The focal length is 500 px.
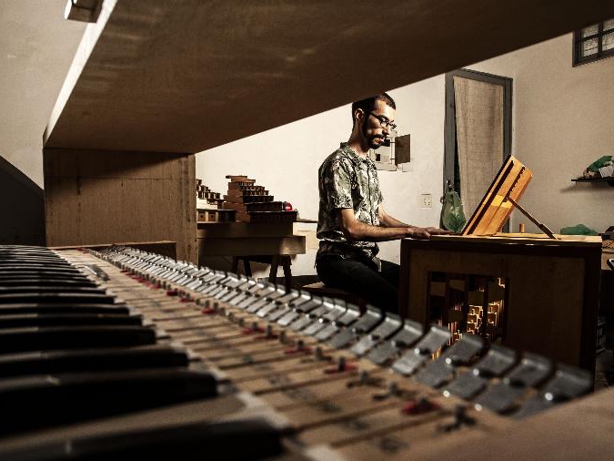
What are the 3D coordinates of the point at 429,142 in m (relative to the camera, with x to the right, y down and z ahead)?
(1.84, -1.32, 7.47)

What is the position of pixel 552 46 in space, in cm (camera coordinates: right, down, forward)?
(361, -271, 732)

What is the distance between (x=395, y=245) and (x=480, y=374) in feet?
22.4

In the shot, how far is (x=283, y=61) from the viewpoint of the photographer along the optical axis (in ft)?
3.83

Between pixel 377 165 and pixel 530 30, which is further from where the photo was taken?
pixel 377 165

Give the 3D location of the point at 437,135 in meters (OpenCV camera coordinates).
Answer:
(1.99, -1.44, 7.55)

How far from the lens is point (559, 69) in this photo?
726 cm

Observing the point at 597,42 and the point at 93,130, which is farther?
the point at 597,42

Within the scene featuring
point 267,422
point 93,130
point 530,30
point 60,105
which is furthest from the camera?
point 93,130

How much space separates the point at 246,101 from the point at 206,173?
13.9 ft

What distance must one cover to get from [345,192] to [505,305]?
45.9 inches

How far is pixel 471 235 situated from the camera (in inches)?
98.5

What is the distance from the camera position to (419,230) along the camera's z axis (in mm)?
2491

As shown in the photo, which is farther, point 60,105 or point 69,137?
point 69,137

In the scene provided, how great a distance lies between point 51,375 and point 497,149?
8.33 m

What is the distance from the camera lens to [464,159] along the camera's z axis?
7.80 m

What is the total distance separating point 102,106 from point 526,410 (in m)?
1.59

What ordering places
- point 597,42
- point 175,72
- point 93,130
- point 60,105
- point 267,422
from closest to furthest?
1. point 267,422
2. point 175,72
3. point 60,105
4. point 93,130
5. point 597,42

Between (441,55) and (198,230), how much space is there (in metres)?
2.95

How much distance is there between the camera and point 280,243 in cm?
408

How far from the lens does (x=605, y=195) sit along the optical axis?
6.65m

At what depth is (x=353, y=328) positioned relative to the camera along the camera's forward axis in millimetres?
712

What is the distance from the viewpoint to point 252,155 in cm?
598
